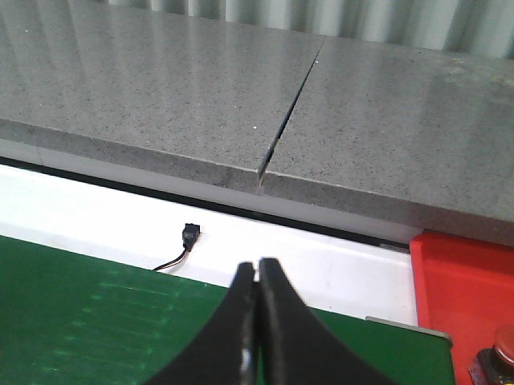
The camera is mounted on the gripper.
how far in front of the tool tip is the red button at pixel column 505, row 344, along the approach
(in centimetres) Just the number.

18.9

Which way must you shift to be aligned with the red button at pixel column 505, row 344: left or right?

right

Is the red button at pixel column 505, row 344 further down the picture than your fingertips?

yes

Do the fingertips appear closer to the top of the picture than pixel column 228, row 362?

yes

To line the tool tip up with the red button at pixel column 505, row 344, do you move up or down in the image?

down

